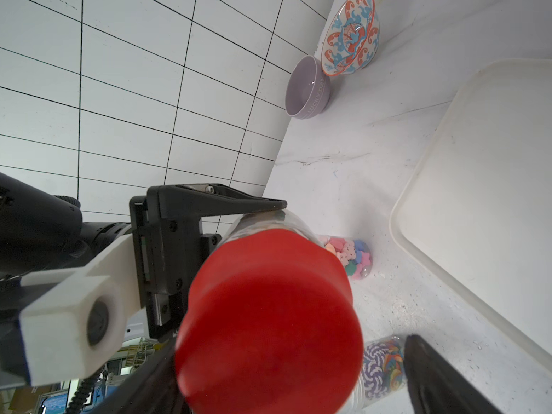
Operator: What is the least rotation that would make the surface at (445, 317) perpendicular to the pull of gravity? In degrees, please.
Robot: 0
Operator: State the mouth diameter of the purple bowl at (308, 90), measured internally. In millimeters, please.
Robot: 101
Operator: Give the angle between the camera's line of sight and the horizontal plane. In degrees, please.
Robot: 28
